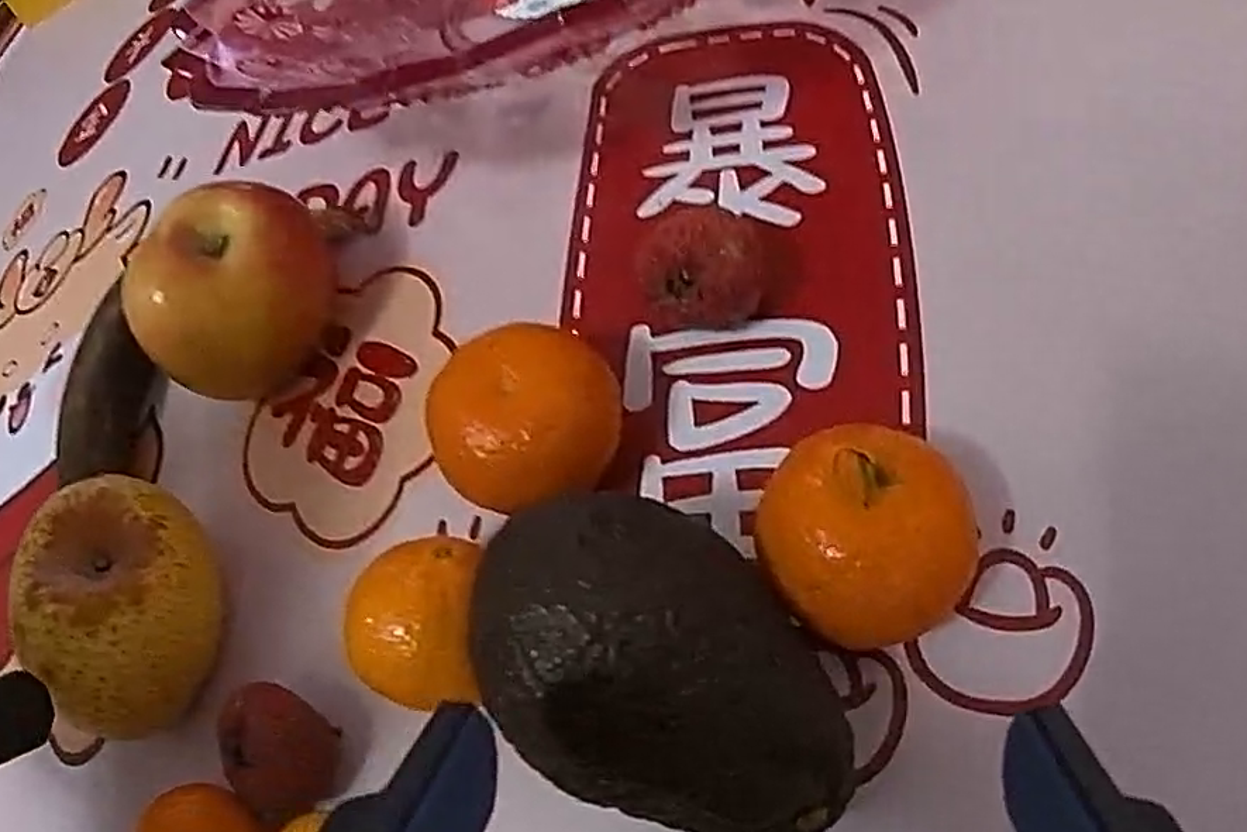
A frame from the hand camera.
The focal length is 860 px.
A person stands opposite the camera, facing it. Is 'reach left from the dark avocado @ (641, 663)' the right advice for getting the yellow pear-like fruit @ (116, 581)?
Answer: no
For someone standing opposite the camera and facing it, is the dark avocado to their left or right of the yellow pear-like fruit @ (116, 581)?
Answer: left
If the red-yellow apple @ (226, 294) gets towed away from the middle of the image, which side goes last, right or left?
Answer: right
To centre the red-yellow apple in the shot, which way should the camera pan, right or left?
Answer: left
